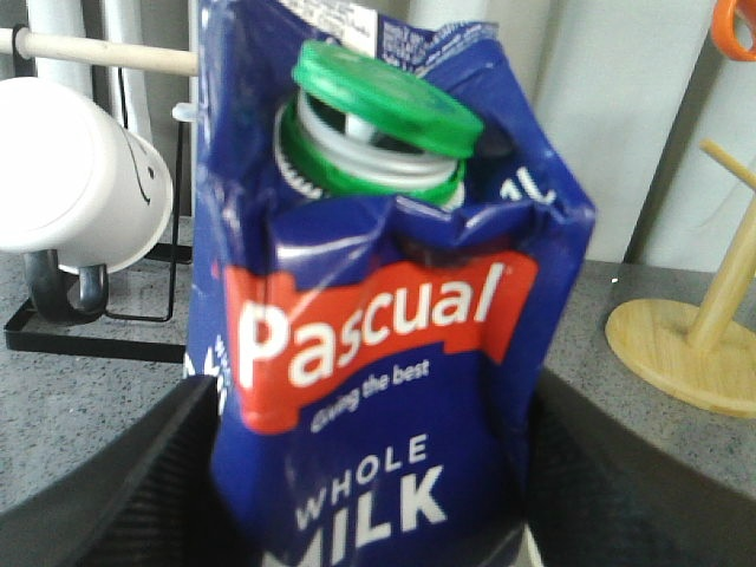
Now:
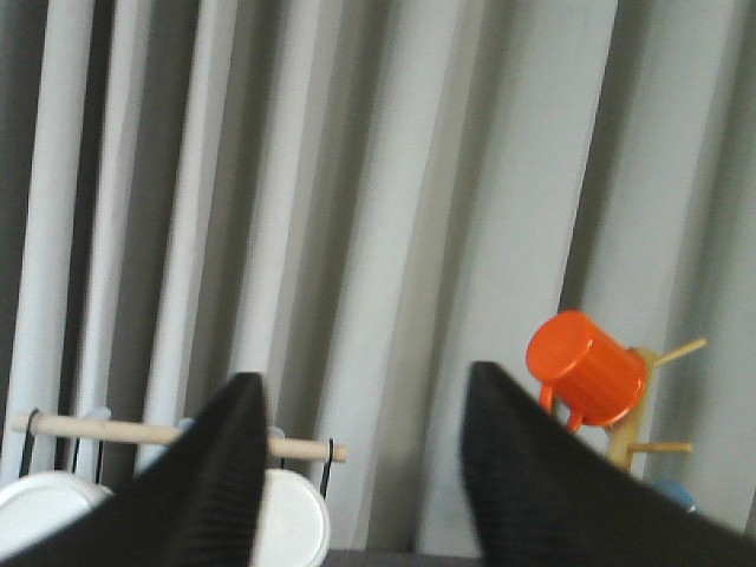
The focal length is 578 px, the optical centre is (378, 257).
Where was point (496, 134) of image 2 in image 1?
out of view
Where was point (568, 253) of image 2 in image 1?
out of view
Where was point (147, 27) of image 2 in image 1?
out of view
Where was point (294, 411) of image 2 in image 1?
hidden
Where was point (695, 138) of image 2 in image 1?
out of view
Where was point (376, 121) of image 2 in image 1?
out of view
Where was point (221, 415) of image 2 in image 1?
on the gripper
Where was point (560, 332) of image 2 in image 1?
out of view
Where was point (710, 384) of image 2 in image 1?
out of view
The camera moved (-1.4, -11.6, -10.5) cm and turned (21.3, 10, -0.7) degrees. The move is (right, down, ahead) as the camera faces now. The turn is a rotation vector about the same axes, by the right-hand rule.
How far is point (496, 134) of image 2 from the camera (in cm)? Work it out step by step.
Match in image 1: out of view, so can't triangulate
Estimated depth ≈ 60.6 cm
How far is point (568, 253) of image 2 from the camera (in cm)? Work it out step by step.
Match in image 1: out of view, so can't triangulate
Estimated depth ≈ 61.5 cm
